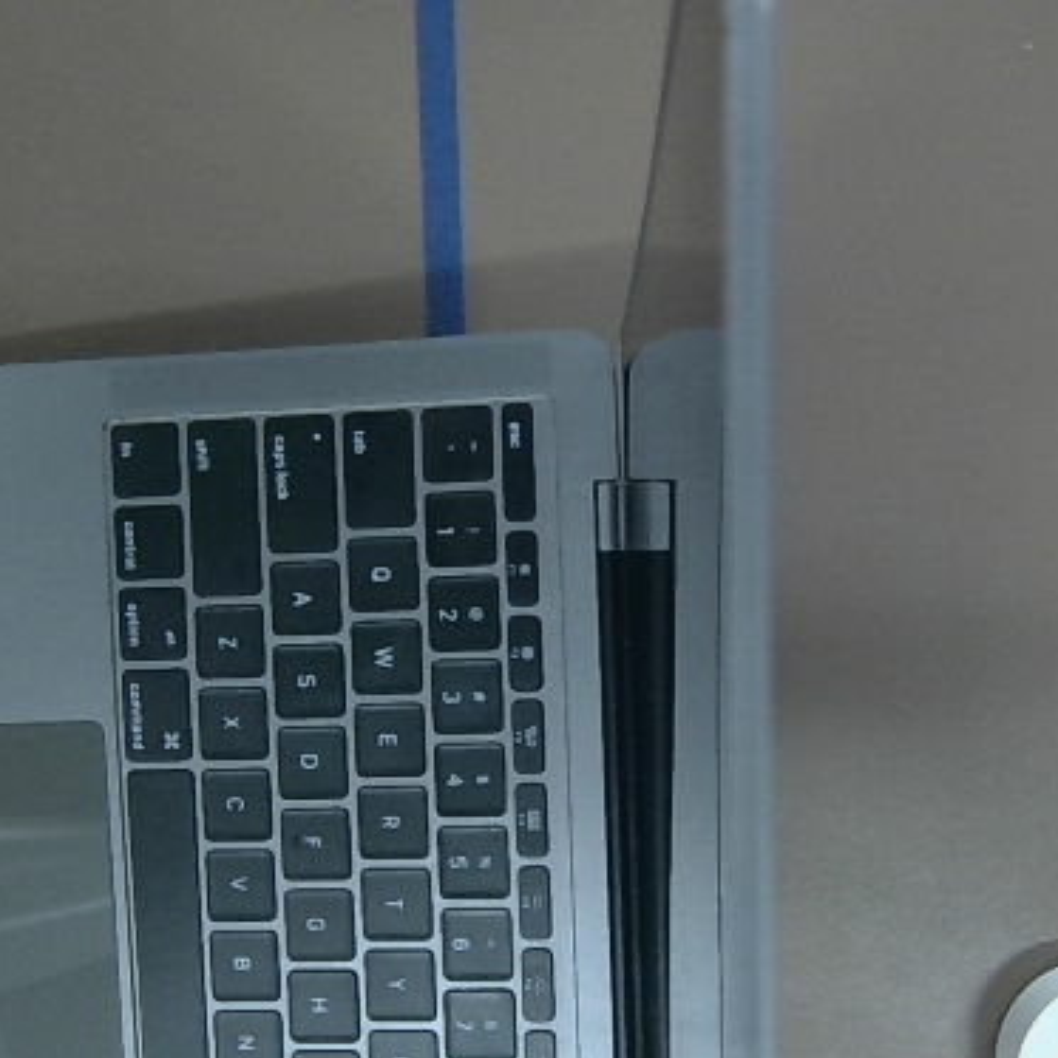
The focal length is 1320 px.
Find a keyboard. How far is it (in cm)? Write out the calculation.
Position in the image: (336, 594)
Edge pixels: (132, 895), (563, 879)
Span in pixels = √((563 − 132)² + (895 − 879)²) = 431 px
Physical span ≈ 10.9 cm
Distance = focal length × physical span / span in pixels = 1320 × 10.9 / 431 = 33.4 cm
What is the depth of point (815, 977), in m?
0.383
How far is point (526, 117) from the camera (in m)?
0.340
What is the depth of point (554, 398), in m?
0.320
